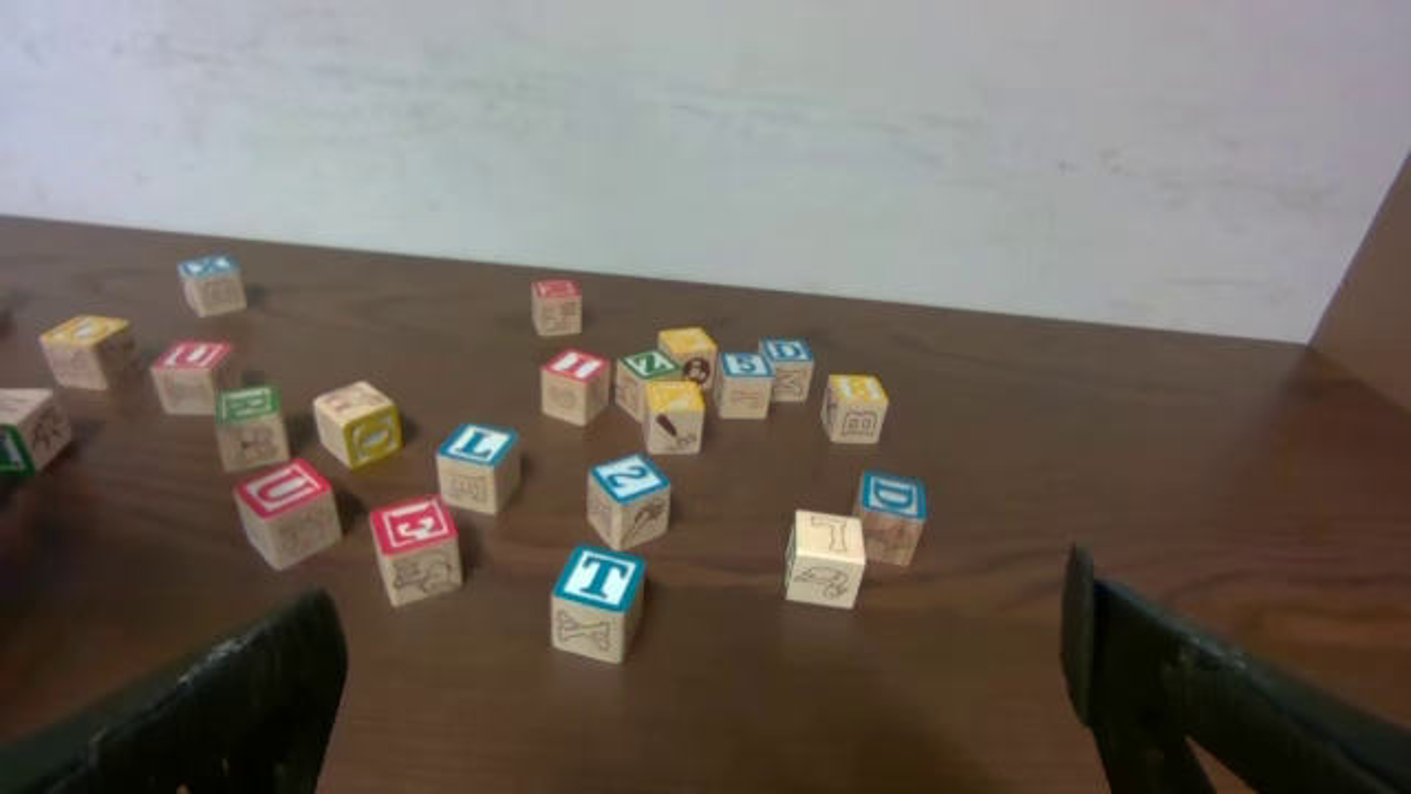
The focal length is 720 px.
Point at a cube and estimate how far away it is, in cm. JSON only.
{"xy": [596, 605], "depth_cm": 27.1}
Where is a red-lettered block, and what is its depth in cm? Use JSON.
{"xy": [287, 506], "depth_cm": 29.9}
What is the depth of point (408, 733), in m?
0.253
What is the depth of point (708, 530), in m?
0.359
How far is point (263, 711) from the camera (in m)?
0.075
